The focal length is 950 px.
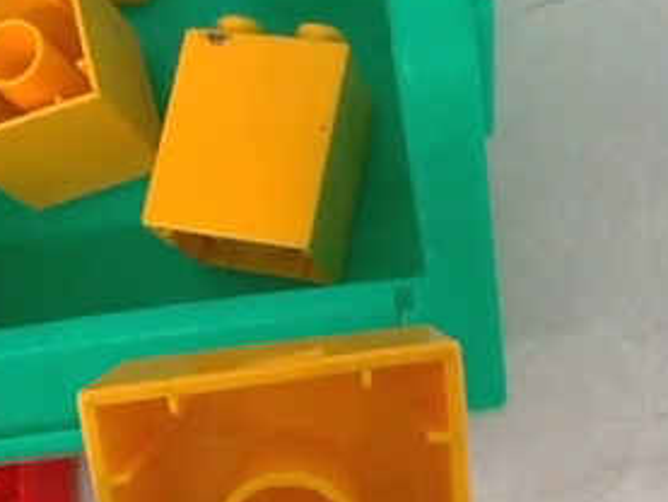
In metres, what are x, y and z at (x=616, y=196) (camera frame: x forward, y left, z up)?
(0.191, -0.056, 0.010)

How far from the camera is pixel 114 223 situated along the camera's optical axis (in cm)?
20.7

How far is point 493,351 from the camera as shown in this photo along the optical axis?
0.489 feet

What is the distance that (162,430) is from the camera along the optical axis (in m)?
0.079

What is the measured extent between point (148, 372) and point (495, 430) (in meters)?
0.118

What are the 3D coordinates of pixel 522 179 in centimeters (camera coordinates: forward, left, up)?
(19.5, -3.8, 1.4)

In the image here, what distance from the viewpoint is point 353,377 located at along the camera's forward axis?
0.257 feet

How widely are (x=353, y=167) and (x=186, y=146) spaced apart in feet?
0.113

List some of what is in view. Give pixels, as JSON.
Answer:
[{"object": "green bin", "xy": [85, 375]}]

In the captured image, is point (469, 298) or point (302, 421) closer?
point (302, 421)

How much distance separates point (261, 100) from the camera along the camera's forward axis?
17.2cm

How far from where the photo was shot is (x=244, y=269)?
0.643ft

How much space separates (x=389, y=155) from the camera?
199mm

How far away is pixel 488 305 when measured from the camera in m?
0.144

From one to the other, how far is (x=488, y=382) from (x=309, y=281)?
0.053 meters

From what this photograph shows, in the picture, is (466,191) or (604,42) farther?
(604,42)

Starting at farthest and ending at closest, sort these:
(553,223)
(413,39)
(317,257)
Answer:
1. (553,223)
2. (317,257)
3. (413,39)

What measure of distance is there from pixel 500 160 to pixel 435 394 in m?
0.126
